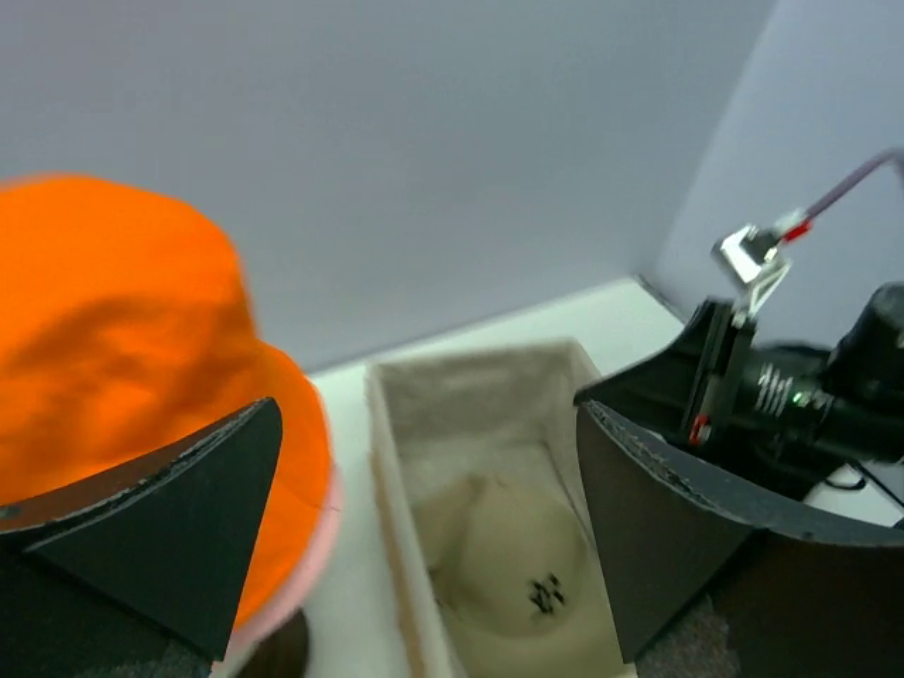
- What is the current distance between the fingertips and the tan cap? Answer in cm. Tell me briefly.
- Distance from the fingertips to the tan cap: 44.0 centimetres.
- Would a 7 centimetres advance of the TCP along its approach vector fall short of the orange hat? (yes/no)
- No.
- With a tolerance of 5 centimetres, is the gripper pointed at the orange hat? (yes/no)
- No.
